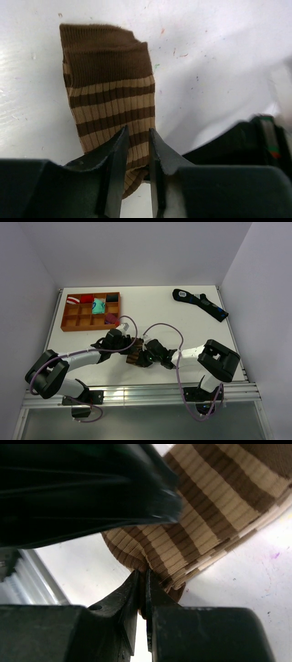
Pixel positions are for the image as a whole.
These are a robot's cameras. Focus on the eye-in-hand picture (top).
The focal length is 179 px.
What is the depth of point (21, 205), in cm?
3.1
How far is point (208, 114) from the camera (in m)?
0.262
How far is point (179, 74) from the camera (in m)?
0.220
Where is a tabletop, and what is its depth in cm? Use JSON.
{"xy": [219, 54], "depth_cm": 25.5}
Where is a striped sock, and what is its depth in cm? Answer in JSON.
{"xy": [109, 91], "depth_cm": 15.8}
